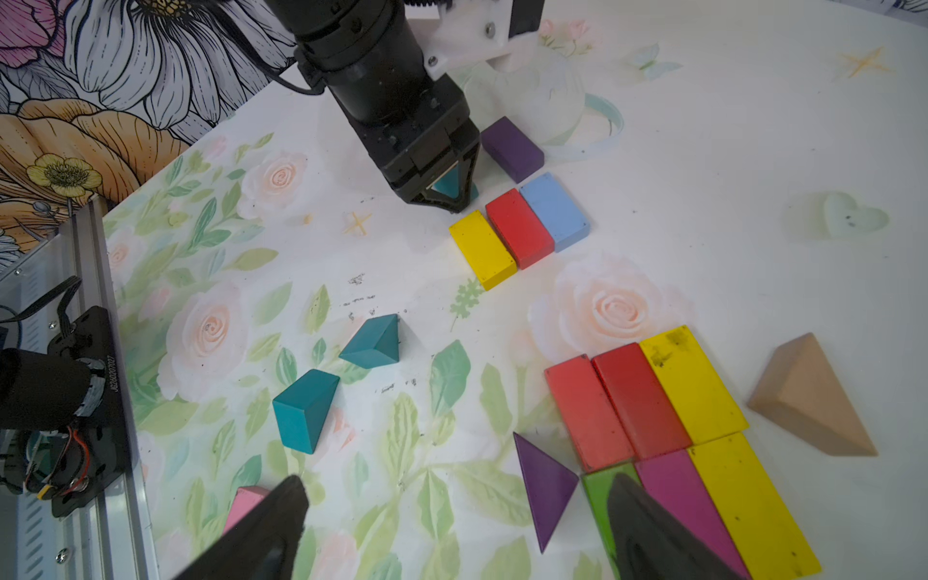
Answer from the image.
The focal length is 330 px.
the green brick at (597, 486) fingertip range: 128 mm
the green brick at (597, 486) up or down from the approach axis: down
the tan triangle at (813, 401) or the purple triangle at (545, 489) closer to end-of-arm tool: the purple triangle
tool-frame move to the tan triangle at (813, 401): 178 mm to the right, 25 mm down, 64 mm forward
